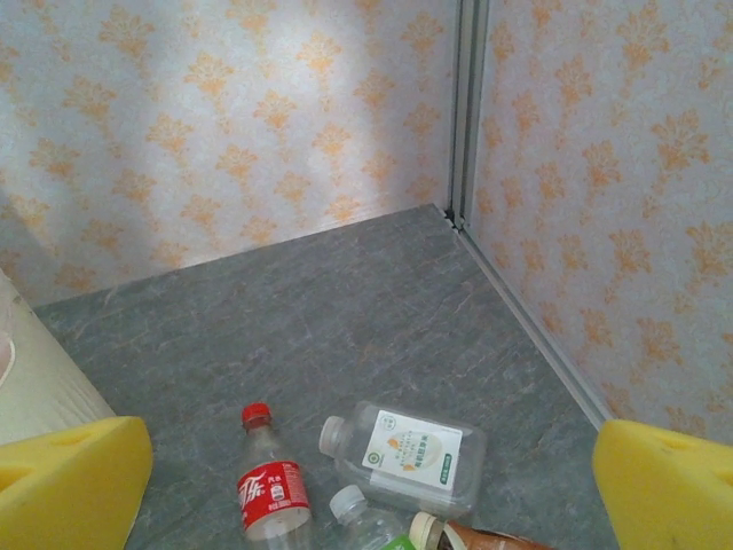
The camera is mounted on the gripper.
- Now determine: the surface at (173, 155) or the surface at (594, 500), which is farther from the camera?
- The surface at (173, 155) is the more distant one.
- Is the surface at (91, 361) at a shallower depth than the surface at (486, 486)?
- No
- Could you estimate how far the surface at (288, 64) is from the camera?
- Looks like 575 mm.
- Which is the far one, the surface at (512, 154) or the surface at (26, 340)?
- The surface at (512, 154), by depth.
